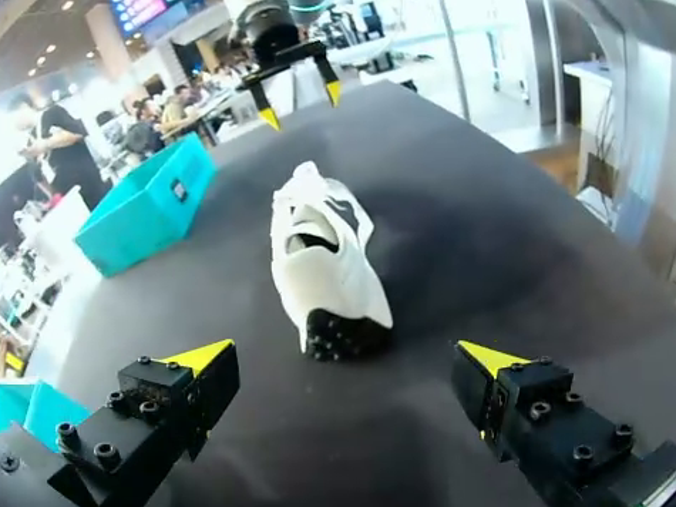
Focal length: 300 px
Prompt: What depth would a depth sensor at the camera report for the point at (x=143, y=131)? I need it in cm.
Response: About 230.7 cm

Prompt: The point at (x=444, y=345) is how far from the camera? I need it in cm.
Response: About 25.3 cm

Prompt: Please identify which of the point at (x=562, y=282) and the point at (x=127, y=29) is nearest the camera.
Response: The point at (x=562, y=282)

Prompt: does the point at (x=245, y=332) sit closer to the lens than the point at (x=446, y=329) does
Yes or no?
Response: No

